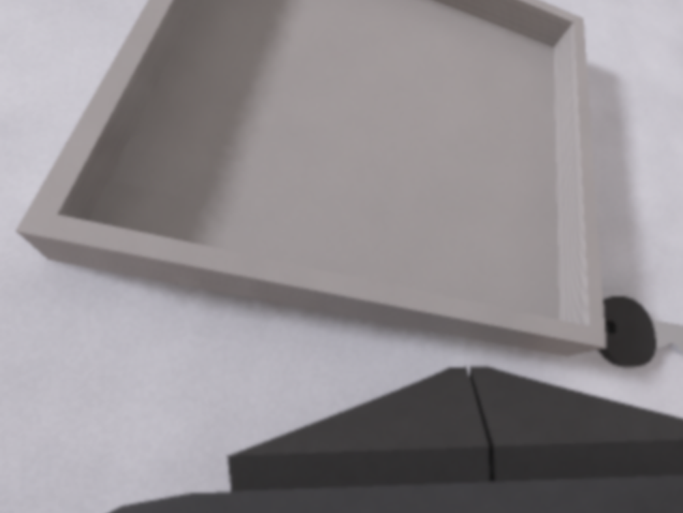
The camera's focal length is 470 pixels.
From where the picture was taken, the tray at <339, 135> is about 12.1 cm away.
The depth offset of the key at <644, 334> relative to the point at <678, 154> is -3.0 cm.
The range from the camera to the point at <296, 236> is 11.0 cm.
